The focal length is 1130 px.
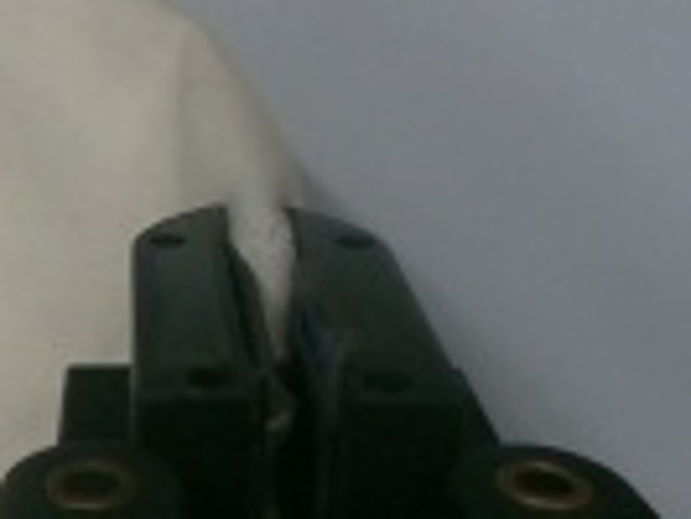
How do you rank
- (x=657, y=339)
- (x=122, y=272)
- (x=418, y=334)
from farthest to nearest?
1. (x=657, y=339)
2. (x=122, y=272)
3. (x=418, y=334)

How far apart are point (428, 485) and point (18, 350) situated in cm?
7.7

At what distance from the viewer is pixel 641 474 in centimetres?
15.6

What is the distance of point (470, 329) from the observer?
0.532 feet

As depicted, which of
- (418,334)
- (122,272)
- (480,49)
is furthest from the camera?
(480,49)

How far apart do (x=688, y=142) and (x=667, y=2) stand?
2.8 centimetres

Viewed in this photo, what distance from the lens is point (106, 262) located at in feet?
0.474

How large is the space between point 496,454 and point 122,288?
77 mm

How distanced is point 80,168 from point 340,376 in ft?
0.270

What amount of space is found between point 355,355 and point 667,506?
3.41 inches

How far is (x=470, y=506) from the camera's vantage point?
7.2cm

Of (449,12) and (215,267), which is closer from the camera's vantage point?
(215,267)

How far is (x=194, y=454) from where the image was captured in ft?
0.253

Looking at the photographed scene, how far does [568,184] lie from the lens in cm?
17.6

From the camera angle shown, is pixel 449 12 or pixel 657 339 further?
pixel 449 12

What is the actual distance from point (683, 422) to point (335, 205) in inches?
2.17

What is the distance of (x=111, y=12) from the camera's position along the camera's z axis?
6.33 inches

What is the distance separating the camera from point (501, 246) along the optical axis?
16.9 centimetres

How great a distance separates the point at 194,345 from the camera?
0.271ft

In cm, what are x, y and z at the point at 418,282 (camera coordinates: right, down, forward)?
(1.0, 0.3, 16.4)

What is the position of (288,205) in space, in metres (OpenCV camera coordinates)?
(-0.006, -0.005, 0.114)

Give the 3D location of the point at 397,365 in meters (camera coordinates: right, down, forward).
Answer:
(0.003, 0.007, 0.081)

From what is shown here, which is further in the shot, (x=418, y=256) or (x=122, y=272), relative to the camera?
(x=418, y=256)
